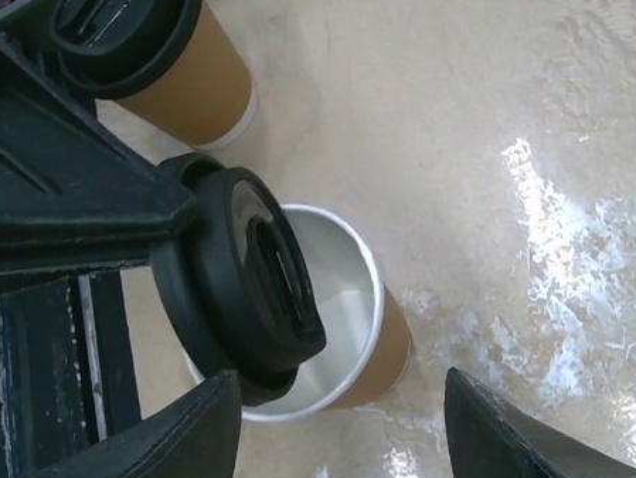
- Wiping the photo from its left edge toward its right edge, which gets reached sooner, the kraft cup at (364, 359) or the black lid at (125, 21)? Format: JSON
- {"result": "the black lid"}
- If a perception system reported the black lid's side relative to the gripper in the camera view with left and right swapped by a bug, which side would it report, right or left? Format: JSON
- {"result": "right"}
